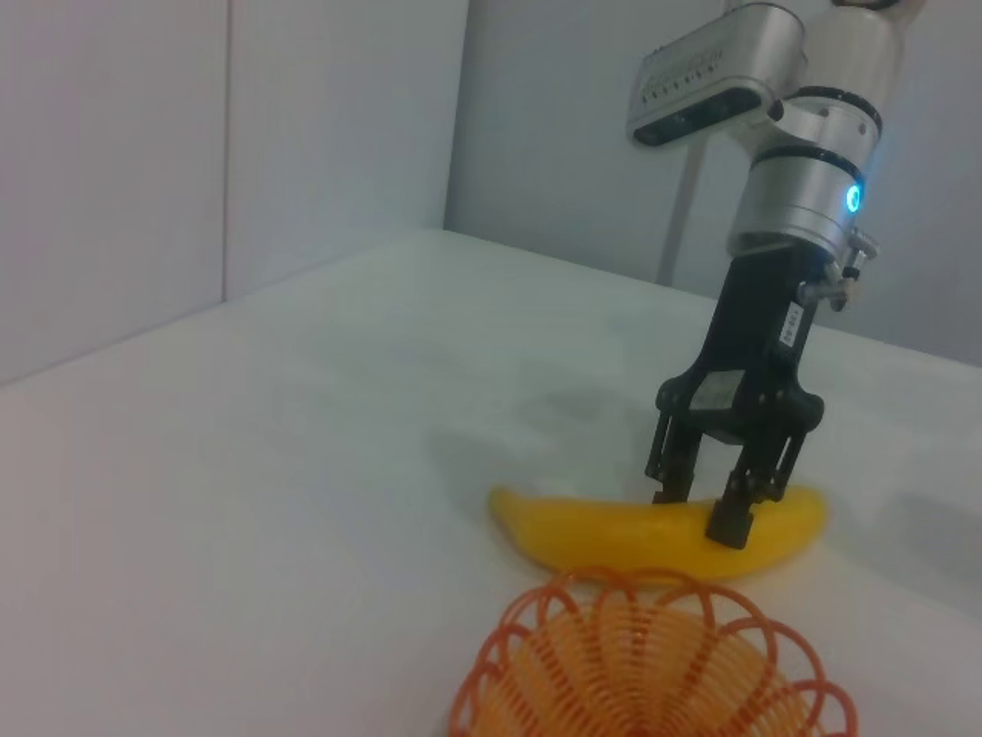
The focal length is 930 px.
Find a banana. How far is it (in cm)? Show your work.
Pixel: (583, 532)
Edge pixels: (507, 534), (820, 533)
Apparent size = √((820 - 507)² + (534 - 533)²) = 313 px
Physical size ≈ 16.4 cm
Depth = focal length × physical size / apparent size = 930 × 16.4 / 313 = 48.7 cm
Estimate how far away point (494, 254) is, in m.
0.932
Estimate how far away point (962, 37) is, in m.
0.768
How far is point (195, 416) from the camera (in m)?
0.538
